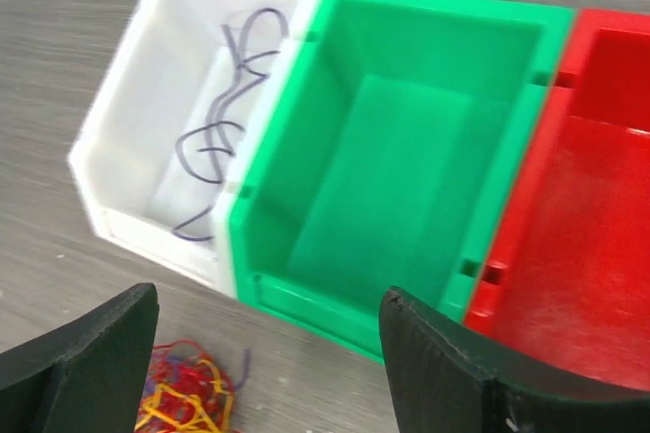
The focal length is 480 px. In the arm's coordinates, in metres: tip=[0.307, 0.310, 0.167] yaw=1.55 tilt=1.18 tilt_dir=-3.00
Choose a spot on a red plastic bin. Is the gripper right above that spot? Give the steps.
Red plastic bin: pixel (614, 287)
Going straight down, the gripper lands at: (345, 327)
Gap right in the image ~ 0.132 m
Gap up in the image ~ 0.019 m
Image right, in the arm's axes = (cos(yaw), sin(yaw)) = (cos(1.55), sin(1.55)) = (0.021, 1.000)
Image up, in the arm's axes = (-sin(yaw), cos(yaw)) = (-1.000, 0.021)
Move = gap right * image right + gap up * image up = 0.132 * (0.021, 1.000) + 0.019 * (-1.000, 0.021) = (-0.016, 0.132) m
Goal = tip + move = (0.307, 0.310) + (-0.016, 0.132) = (0.291, 0.442) m
Length of the move = sqrt((-0.016)**2 + 0.132**2) = 0.133 m
Lined up (within 0.02 m)? 0.133 >= 0.02, so no
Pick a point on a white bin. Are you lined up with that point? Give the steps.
White bin: pixel (177, 119)
Going straight down, the gripper lands at: (345, 327)
Gap right in the image ~ -0.125 m
Gap up in the image ~ 0.160 m
Image right, in the arm's axes = (cos(yaw), sin(yaw)) = (cos(1.55), sin(1.55)) = (0.021, 1.000)
Image up, in the arm's axes = (-sin(yaw), cos(yaw)) = (-1.000, 0.021)
Move = gap right * image right + gap up * image up = -0.125 * (0.021, 1.000) + 0.160 * (-1.000, 0.021) = (-0.163, -0.122) m
Goal = tip + move = (0.307, 0.310) + (-0.163, -0.122) = (0.144, 0.188) m
Length of the move = sqrt((-0.163)**2 + (-0.122)**2) = 0.204 m
Lined up (within 0.02 m)? 0.204 >= 0.02, so no
